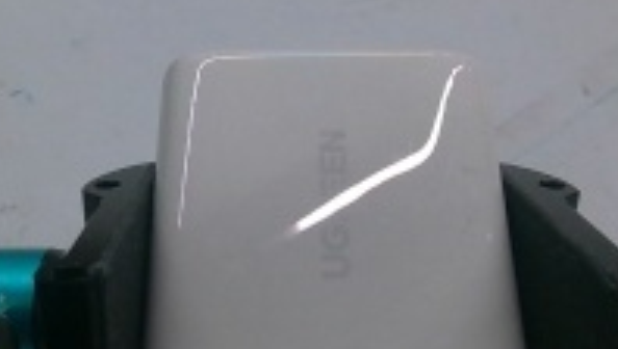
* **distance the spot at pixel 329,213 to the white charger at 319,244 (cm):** 0.4
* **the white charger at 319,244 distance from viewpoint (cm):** 7.7
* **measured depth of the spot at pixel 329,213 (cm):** 7.9
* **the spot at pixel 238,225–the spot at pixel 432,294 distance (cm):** 2.3
